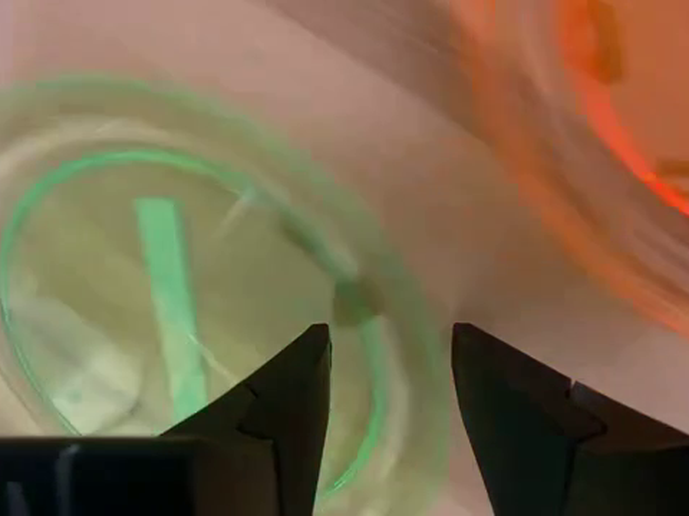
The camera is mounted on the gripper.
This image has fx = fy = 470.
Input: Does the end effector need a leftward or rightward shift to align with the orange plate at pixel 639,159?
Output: right
